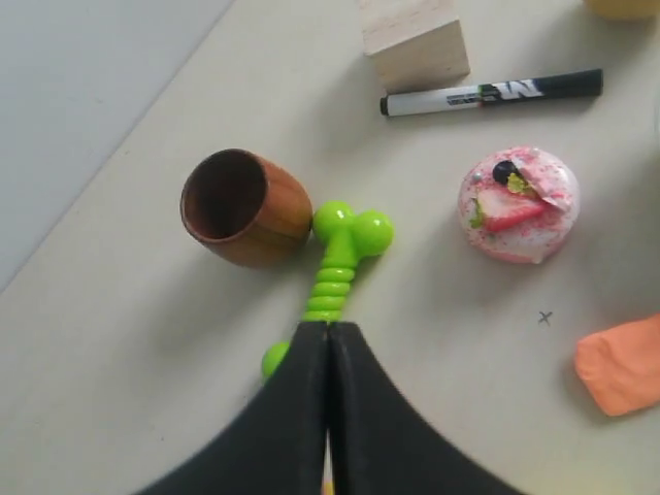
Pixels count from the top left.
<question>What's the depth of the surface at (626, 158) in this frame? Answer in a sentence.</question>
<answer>The camera is 30.5 cm from the surface at (626, 158).</answer>
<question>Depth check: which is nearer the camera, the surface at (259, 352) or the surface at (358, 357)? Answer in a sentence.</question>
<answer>The surface at (358, 357) is closer.</answer>
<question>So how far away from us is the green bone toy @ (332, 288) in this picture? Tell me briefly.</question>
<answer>Close to 32.4 cm.</answer>
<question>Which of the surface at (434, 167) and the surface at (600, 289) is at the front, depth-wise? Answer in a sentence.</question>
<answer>That would be the surface at (600, 289).</answer>
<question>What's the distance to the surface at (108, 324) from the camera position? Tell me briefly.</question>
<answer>About 41.7 cm from the camera.</answer>
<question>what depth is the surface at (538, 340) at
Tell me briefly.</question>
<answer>About 29.2 cm.</answer>
